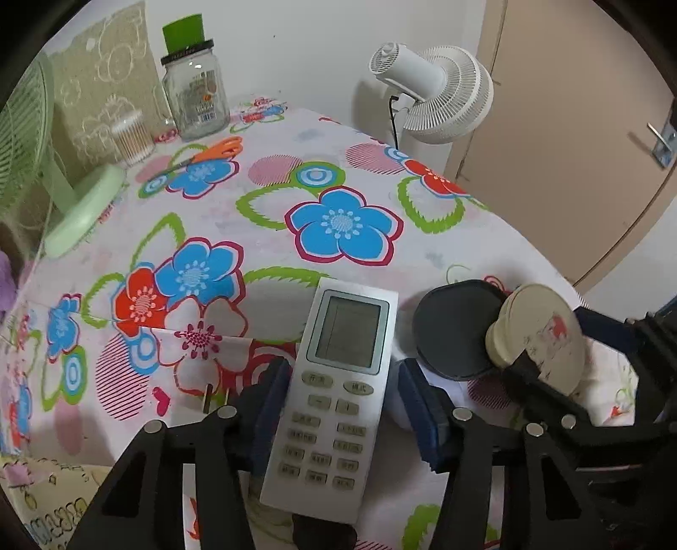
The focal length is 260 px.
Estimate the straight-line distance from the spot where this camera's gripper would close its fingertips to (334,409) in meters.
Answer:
0.029

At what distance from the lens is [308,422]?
4.00 inches

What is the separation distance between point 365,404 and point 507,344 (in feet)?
0.255

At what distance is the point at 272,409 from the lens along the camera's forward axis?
9.1cm

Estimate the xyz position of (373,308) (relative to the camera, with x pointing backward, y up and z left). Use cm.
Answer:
(-13.2, -0.6, -1.7)

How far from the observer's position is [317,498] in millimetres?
85

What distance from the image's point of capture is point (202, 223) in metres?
0.186

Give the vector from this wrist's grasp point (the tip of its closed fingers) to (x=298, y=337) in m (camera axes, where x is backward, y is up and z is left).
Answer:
(-0.012, 0.011, 0.024)

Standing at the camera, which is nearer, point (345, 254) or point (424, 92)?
point (345, 254)

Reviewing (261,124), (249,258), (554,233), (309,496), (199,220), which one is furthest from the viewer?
(554,233)

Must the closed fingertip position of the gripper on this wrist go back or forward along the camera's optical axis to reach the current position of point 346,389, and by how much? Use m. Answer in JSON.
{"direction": "back", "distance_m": 0.021}

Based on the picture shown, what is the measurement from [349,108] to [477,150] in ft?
2.200

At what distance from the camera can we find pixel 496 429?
6.9 cm

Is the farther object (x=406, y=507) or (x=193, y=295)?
(x=193, y=295)

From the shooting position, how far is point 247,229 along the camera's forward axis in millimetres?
181

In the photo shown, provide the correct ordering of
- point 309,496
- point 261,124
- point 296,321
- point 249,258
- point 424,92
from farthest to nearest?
point 424,92, point 261,124, point 249,258, point 296,321, point 309,496

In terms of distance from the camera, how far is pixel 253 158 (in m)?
0.231

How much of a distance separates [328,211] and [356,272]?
0.059 meters

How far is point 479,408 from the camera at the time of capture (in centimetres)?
12.2

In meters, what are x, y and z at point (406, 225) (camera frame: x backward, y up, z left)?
(-0.185, 0.052, -0.049)

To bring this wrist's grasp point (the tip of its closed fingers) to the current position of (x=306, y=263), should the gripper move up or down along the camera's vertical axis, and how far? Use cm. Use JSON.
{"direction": "up", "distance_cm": 5.6}

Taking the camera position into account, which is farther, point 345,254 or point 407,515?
point 345,254

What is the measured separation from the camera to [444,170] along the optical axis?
1093 millimetres

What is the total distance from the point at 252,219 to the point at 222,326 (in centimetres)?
8.8

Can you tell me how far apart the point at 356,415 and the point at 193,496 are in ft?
0.352

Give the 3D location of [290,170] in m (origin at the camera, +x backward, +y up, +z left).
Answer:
(-0.218, 0.116, 0.047)

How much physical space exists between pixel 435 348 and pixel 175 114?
0.392m
